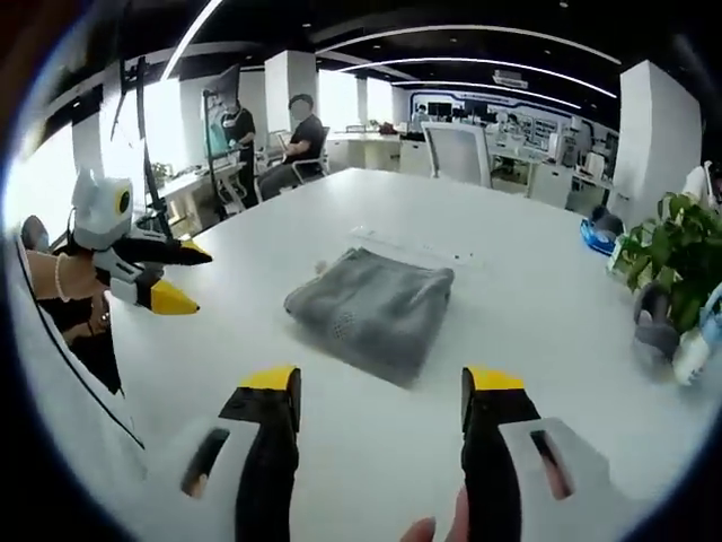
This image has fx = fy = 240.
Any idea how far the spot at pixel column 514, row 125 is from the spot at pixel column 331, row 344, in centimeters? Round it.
roughly 687cm

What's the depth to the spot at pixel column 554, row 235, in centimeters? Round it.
roughly 53cm

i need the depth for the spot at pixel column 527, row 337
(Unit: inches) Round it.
roughly 11in

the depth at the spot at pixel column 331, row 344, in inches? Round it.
roughly 11in

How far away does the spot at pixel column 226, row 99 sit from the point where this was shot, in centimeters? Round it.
roughly 124cm

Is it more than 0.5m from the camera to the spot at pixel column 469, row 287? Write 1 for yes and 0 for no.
0

